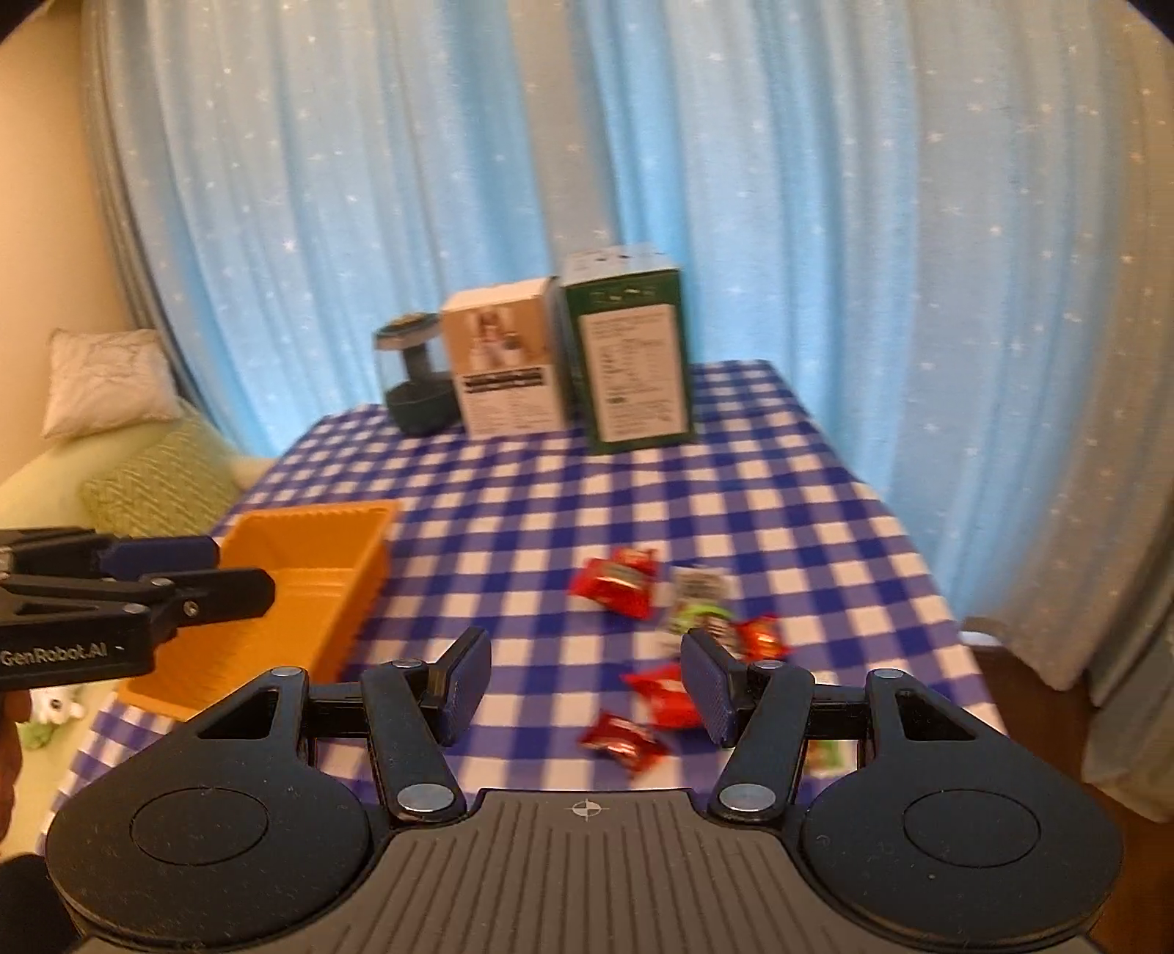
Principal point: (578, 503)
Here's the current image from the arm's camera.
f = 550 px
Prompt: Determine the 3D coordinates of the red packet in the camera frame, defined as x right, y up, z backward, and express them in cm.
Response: (2.3, -5.8, -41.9)

